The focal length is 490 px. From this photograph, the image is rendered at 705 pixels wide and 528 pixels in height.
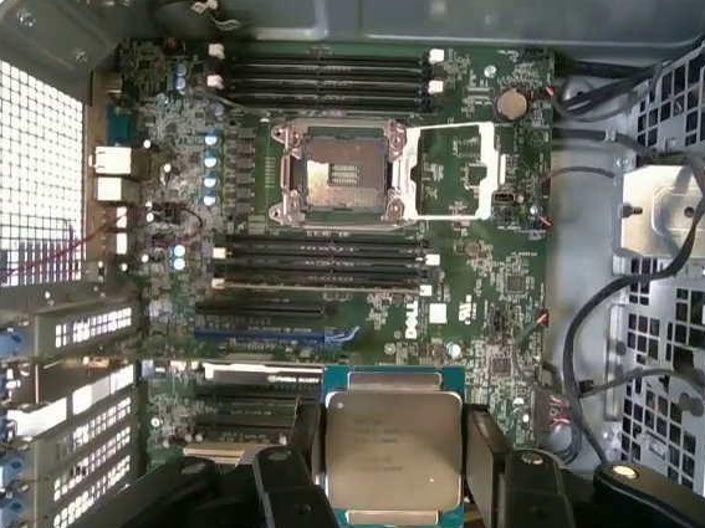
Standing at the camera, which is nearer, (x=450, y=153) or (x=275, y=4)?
(x=275, y=4)

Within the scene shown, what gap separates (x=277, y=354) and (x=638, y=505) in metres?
0.28

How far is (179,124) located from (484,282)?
24.1cm

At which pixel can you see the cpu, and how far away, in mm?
(392, 456), 154 mm

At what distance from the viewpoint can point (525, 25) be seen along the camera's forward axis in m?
0.32

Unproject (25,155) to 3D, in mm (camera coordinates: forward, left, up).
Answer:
(257, 172, 57)

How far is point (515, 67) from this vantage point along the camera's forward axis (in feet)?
1.12

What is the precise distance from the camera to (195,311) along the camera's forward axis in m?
0.34

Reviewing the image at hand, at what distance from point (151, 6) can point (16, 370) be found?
22.3cm

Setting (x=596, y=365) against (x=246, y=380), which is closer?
(x=246, y=380)

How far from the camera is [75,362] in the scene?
27.3cm

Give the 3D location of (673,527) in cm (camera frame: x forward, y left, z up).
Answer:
(8.8, -5.9, -4.8)

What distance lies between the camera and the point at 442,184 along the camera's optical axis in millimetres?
344

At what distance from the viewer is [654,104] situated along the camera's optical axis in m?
0.33

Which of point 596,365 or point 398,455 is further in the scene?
point 596,365

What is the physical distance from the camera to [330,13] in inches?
12.09

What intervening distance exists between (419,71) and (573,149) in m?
0.13

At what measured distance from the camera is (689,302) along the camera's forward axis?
11.26 inches
